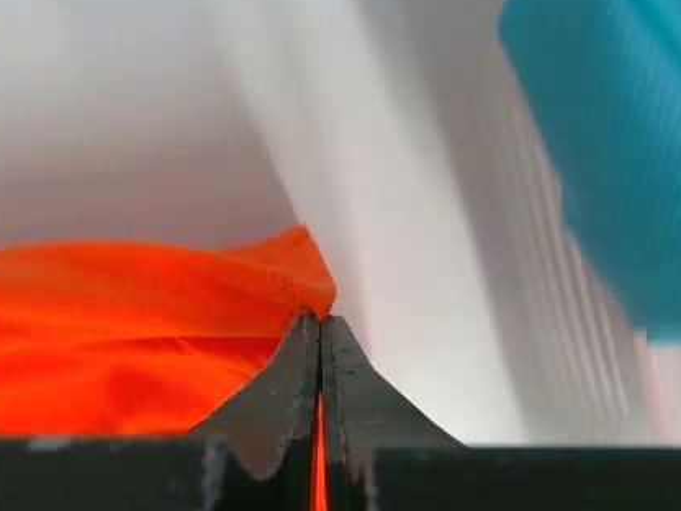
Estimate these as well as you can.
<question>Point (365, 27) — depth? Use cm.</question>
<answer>24.2 cm</answer>
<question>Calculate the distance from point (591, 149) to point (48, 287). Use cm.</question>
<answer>15.7 cm</answer>
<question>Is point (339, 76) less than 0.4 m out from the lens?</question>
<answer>yes</answer>
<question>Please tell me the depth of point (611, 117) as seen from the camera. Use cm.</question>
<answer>11.8 cm</answer>
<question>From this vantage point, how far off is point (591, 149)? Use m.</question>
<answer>0.126 m</answer>
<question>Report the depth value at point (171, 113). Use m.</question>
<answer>0.248 m</answer>
